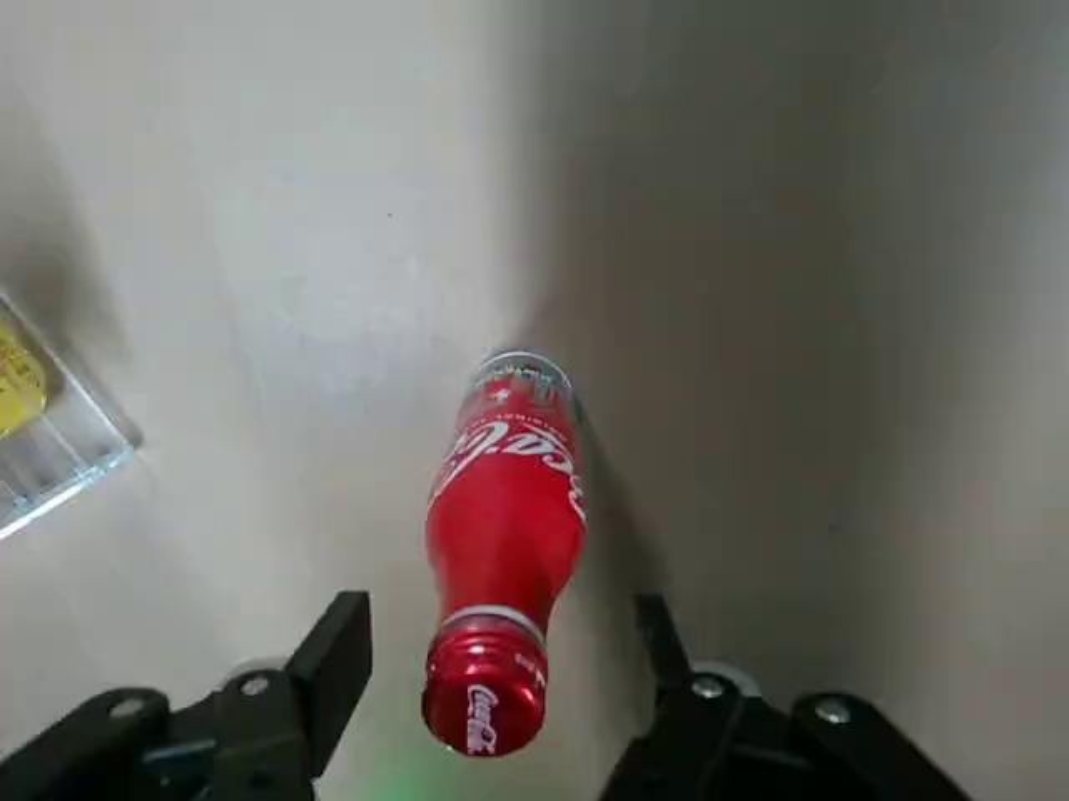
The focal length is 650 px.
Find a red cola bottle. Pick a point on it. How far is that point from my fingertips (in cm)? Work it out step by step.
Where the fingertips would meet: at (503, 620), depth ≈ 15.6 cm
Red cola bottle: at (506, 518), depth ≈ 18.8 cm
Ahead = object depth − fingertip depth = 18.8 − 15.6 = 3.2 cm
Right of the fingertips ≈ -0.1 cm
Down from the fingertips ≈ -1.9 cm
Straight-line distance = √(ahead² + right² + down²) = √(3.2² + (-0.1)² + (-1.9)²) = 3.7 cm
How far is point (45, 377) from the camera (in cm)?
31.3
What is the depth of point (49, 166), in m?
0.277
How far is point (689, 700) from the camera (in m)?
0.100
